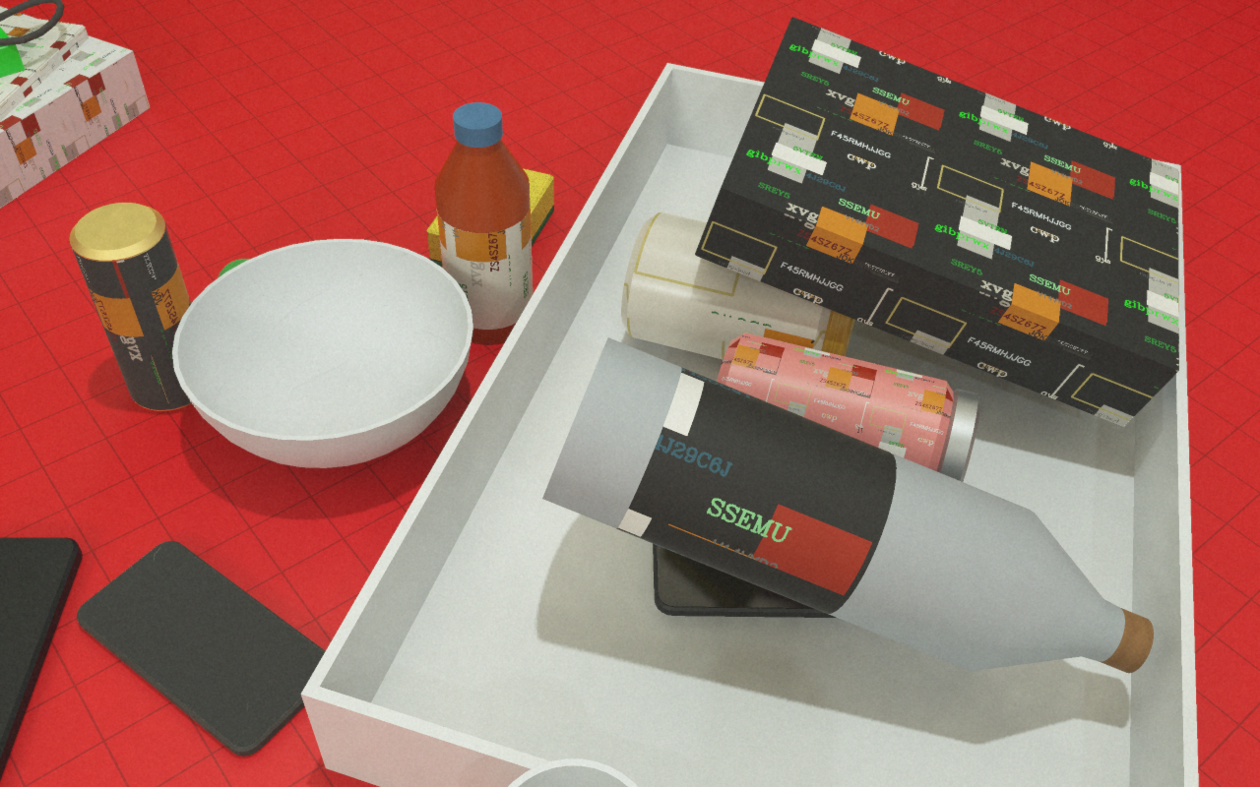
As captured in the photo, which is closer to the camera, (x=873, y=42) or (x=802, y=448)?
(x=802, y=448)

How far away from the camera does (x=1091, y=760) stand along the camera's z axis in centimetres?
60.1

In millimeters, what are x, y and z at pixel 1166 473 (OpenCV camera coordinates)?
(312, 47, 668)

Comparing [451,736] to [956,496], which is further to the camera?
[956,496]

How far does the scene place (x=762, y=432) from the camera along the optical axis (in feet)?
1.810

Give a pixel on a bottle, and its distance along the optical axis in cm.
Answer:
(485, 222), 72.8 cm

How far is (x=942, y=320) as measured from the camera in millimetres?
691

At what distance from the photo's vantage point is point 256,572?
66.7cm

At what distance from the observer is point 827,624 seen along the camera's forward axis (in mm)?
653

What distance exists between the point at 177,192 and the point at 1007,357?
0.641 m

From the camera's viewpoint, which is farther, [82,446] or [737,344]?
[82,446]

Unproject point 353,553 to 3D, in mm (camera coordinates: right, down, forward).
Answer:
(-163, 94, 679)

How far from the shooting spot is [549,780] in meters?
0.480

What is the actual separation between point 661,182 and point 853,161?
257 mm

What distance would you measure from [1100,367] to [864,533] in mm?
231

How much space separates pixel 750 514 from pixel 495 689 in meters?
0.181

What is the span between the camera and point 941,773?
593mm

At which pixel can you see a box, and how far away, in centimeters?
(956, 223), 69.8 centimeters

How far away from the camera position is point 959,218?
0.702 m
